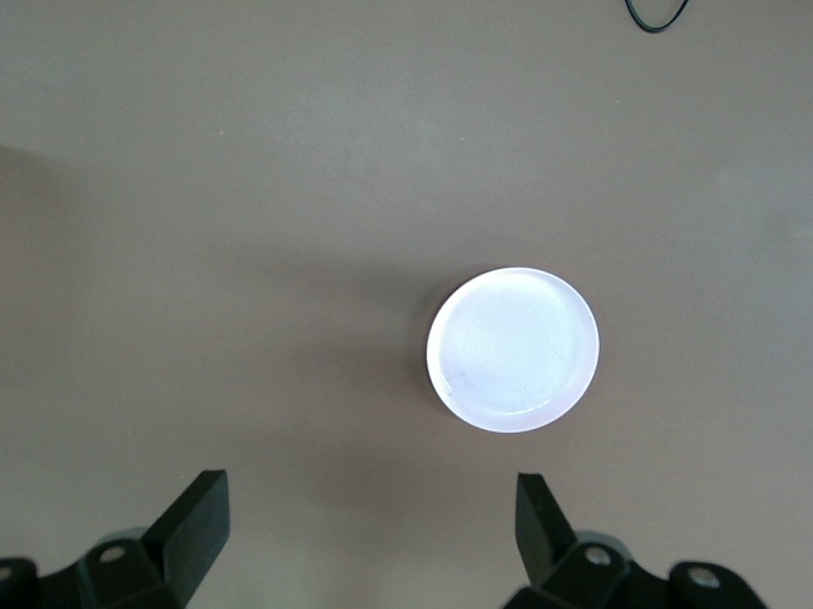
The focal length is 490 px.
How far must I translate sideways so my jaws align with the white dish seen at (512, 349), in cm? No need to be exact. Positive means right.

13

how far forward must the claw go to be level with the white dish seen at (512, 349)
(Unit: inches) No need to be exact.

15

